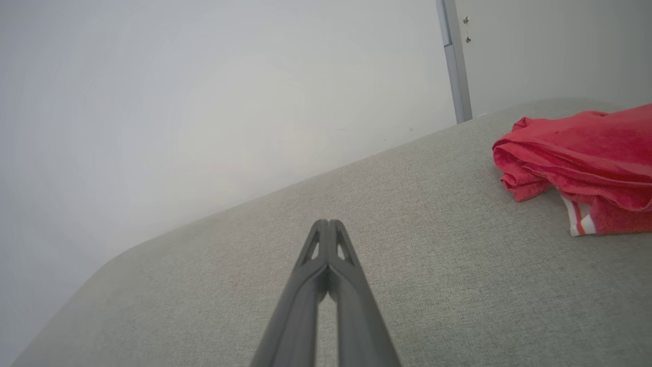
At which pixel can you see the garment, and how far away, in millimeters? [586, 163], 171 millimetres
i need the depth for the surface at [598, 342]
Tell me briefly. Depth: 134 millimetres.
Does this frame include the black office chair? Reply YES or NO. NO
